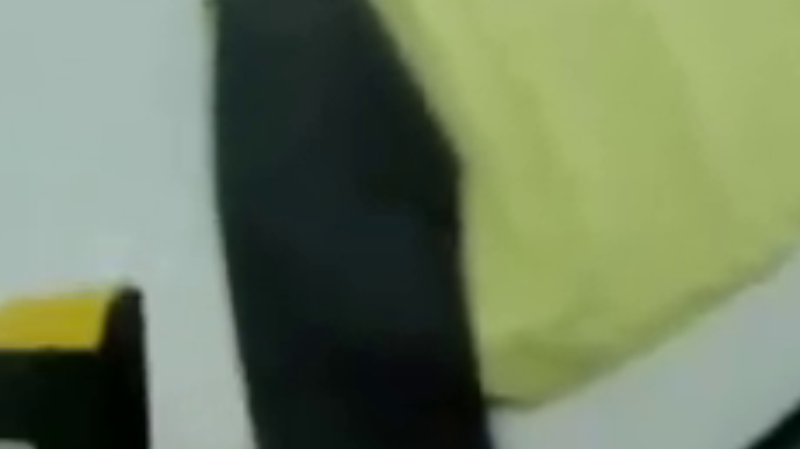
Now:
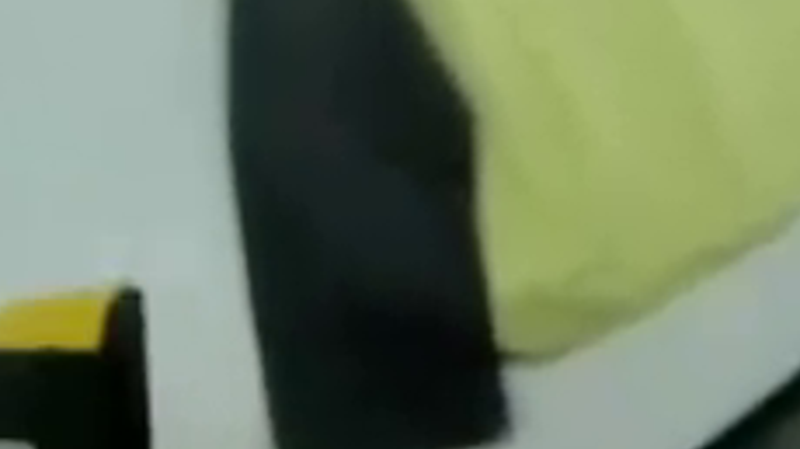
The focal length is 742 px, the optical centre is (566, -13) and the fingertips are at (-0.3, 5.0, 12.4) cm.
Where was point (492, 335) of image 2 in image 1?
[478, 381]
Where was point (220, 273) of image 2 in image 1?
[207, 309]
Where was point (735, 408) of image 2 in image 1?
out of view
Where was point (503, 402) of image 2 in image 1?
[491, 448]
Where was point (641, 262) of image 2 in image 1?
[629, 304]
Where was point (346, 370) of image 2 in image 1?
[333, 412]
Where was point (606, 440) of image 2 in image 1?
out of view
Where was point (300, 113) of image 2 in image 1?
[286, 154]
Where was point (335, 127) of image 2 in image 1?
[319, 165]
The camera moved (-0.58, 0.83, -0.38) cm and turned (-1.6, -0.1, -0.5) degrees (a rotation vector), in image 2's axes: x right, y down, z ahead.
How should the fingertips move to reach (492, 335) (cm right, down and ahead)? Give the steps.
Same point in image 1: (478, 381)
Lens distortion: too large to triangulate
Depth: about 25.3 cm
Right of the camera: about -2.8 cm
Down from the camera: about 12.9 cm
From the fingertips = (right, down, depth) - fingertips = (-2.8, 12.9, 25.3) - (-0.3, 5.0, 12.4) = (-2.5, 7.9, 12.9) cm
Between the fingers? no
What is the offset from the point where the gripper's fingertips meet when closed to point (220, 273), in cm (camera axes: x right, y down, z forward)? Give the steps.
Same point in image 1: (207, 309)
Lens distortion: too large to triangulate
Depth: about 25.2 cm
Right of the camera: about -13.5 cm
Down from the camera: about 11.2 cm
From the fingertips = (right, down, depth) - fingertips = (-13.5, 11.2, 25.2) - (-0.3, 5.0, 12.4) = (-13.2, 6.2, 12.8) cm
Between the fingers? no
